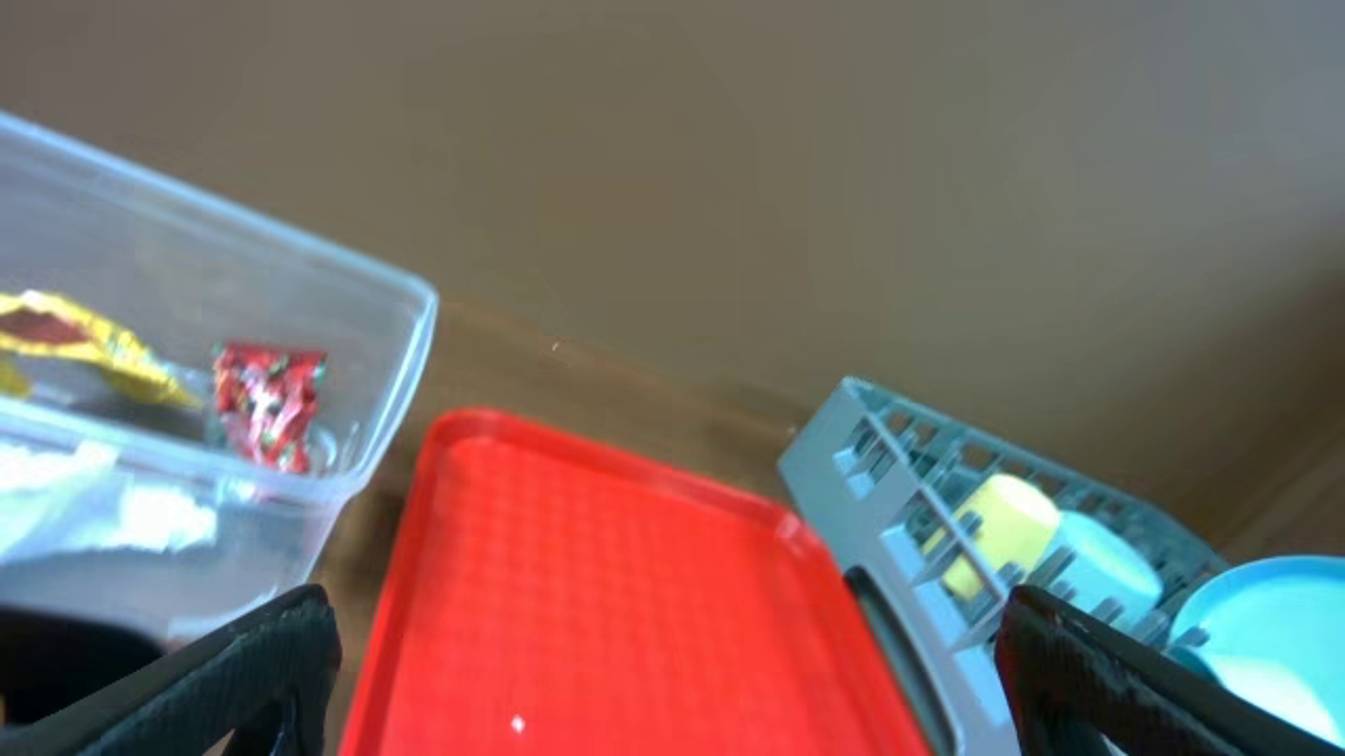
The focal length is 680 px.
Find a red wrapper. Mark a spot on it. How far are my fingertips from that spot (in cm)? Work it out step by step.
Where the fingertips would meet: at (666, 620), depth ≈ 9.5 cm
Red wrapper: at (267, 376), depth ≈ 36.0 cm
Forward = object depth - fingertip depth = 36.0 - 9.5 = 26.5 cm
Right of the fingertips ≈ -21.4 cm
Down from the fingertips ≈ -3.5 cm
Distance = √(forward² + right² + down²) = √(26.5² + (-21.4)² + (-3.5)²) = 34.2 cm
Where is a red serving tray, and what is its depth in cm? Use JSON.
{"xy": [618, 612], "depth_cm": 37.0}
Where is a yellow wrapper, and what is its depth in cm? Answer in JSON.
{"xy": [110, 347], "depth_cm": 30.2}
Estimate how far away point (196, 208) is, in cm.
33.1
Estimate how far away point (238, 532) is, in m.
0.30
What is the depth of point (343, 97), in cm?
51.4
